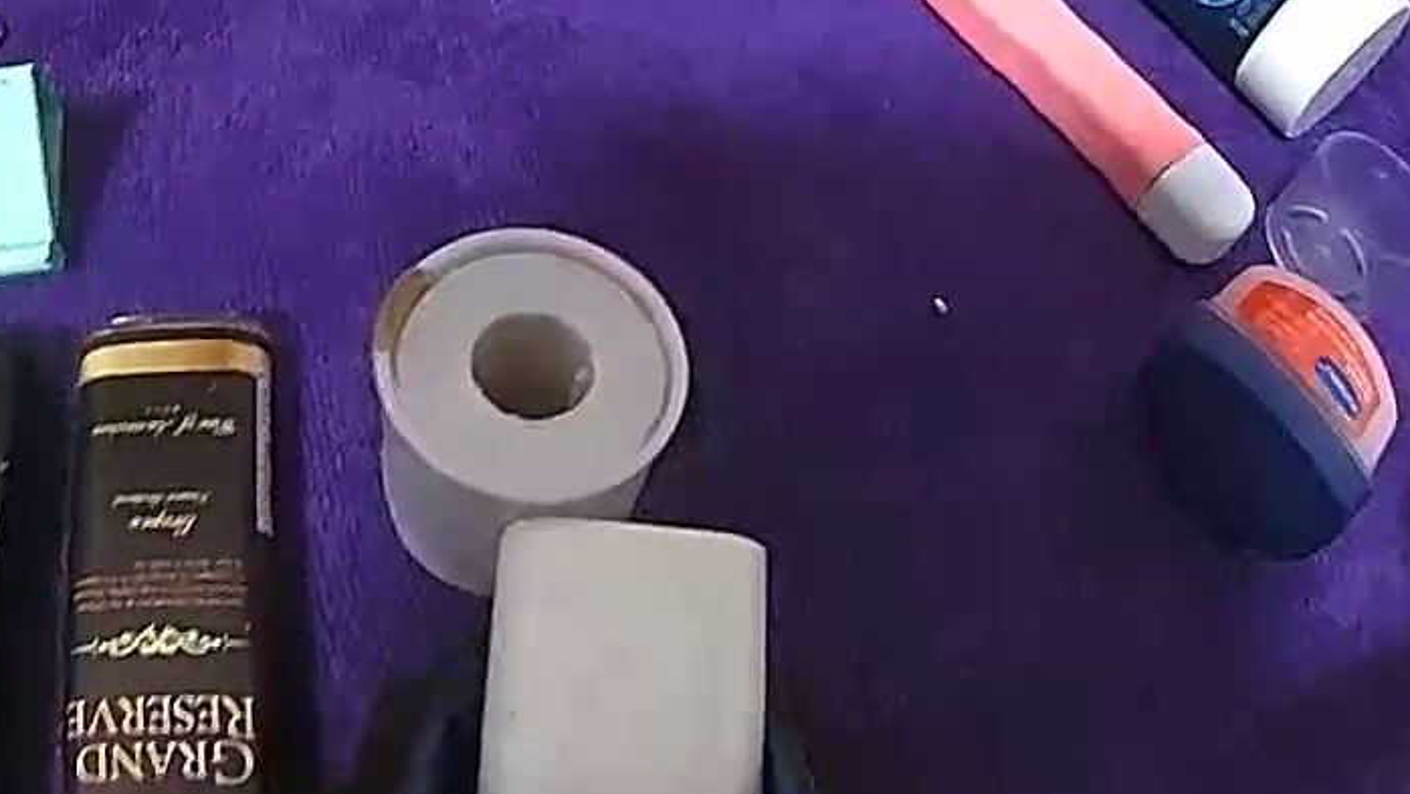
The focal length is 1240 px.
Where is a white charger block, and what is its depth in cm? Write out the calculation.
Position in the image: (623, 677)
Endpoints: (485, 665), (767, 690)
Size in the image = √((767 − 485)² + (690 − 665)²) = 283 px
Real size ≈ 2.5 cm
Depth = focal length × real size / size in the image = 1240 × 2.5 / 283 = 11.0 cm
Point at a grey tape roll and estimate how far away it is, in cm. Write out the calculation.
Position in the image: (532, 425)
Endpoints: (435, 253), (589, 516)
Size in the image = √((589 − 435)² + (516 − 253)²) = 305 px
Real size ≈ 3.0 cm
Depth = focal length × real size / size in the image = 1240 × 3.0 / 305 = 12.2 cm
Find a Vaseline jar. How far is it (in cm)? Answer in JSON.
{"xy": [1269, 425], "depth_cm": 14.4}
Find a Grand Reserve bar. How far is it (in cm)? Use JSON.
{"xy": [172, 597], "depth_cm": 12.1}
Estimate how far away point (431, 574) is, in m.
0.14
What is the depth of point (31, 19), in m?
0.17
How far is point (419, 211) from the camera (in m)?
0.16
